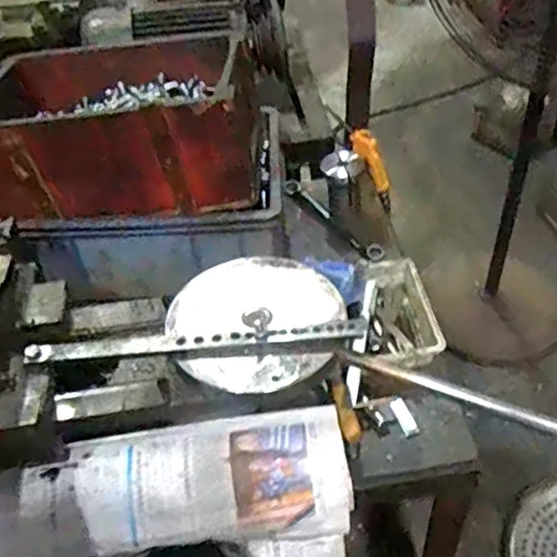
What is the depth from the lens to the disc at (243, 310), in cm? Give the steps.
Edges: (165, 317), (347, 317)
Real size across the line of sight: about 19.3 cm
Size in pixels = 347 - 165 = 182 px
Focal length: about 610 px
Depth = focal length * real size / size in pixels = 610 * 19.3 / 182 = 64.7 cm
